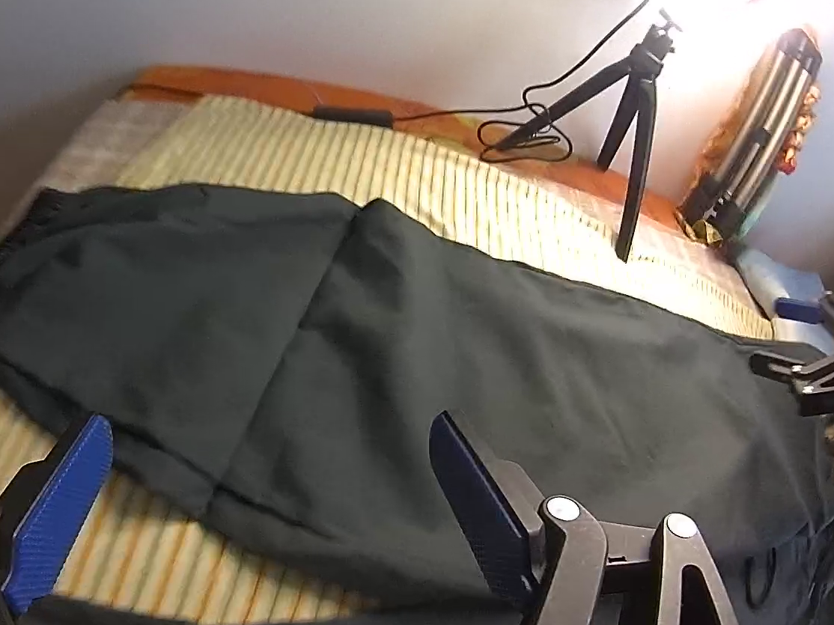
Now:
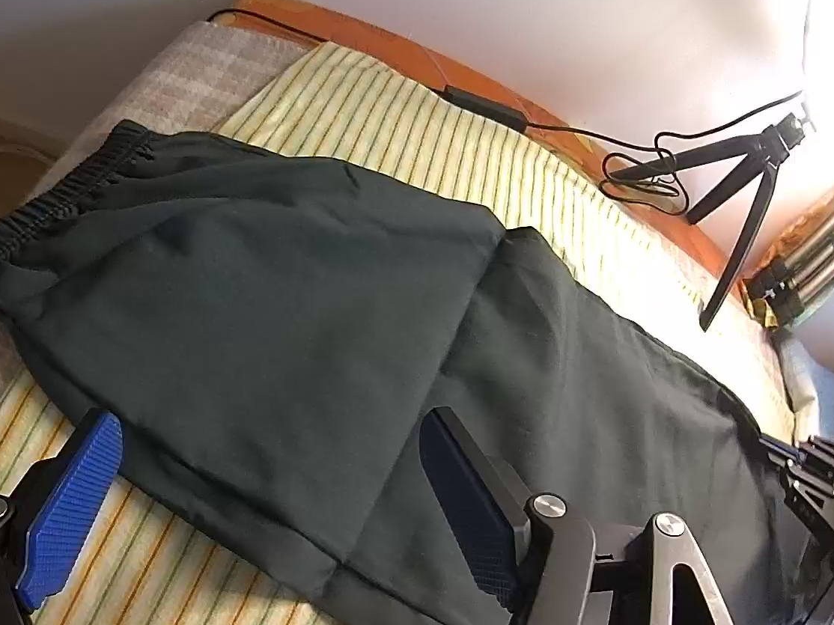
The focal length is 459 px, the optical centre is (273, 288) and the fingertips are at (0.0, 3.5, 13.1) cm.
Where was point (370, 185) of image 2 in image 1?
[221, 195]
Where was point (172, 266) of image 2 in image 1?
[71, 276]
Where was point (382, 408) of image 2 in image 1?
[243, 358]
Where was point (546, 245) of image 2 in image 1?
[394, 209]
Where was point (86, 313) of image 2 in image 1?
[16, 317]
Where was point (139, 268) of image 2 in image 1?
[49, 281]
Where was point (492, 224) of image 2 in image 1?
[342, 204]
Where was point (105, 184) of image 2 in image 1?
[27, 233]
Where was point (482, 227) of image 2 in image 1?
[330, 208]
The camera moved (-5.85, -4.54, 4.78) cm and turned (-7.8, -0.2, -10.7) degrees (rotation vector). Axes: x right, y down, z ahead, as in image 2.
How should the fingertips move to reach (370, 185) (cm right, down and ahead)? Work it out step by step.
Same point in image 1: (221, 195)
Lens distortion: small
With the camera's turn undone = (221, 195) rotated by (7.8, 0.2, 10.7) degrees = (245, 120)
Disparity in x = 245 - 370 = -125 px
Pixels from centre = 245 - 273 = -28 px
Depth = (focal length * move right - pixels from centre * move ahead) / disparity = (459 * (-5.85) - (-28) * 4.78) / (-125) = (-2685.15 - (-133.84)) / (-125) = -2551.31 / (-125) = 20.4 cm
Right of the camera: about 4.5 cm
Down from the camera: about -4.8 cm
From the fingertips = (right, down, depth) - fingertips = (4.5, -4.8, 20.4) - (0.0, 3.5, 13.1) = (4.5, -8.3, 7.3) cm
Between the fingers? no
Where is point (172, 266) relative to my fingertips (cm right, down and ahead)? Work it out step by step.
Same point in image 1: (71, 276)
Lens distortion: too large to triangulate
Estimated depth: about 16.6 cm
Right of the camera = (x - centre x) * depth / focal length = (172 - 273) * 16.6 / 459 = -3.7 cm
Down from the camera = (y - centre y) * depth / focal length = (266 - 288) * 16.6 / 459 = -0.8 cm
From the fingertips = (right, down, depth) - fingertips = (-3.7, -0.8, 16.6) - (0.0, 3.5, 13.1) = (-3.7, -4.3, 3.5) cm
Between the fingers? no
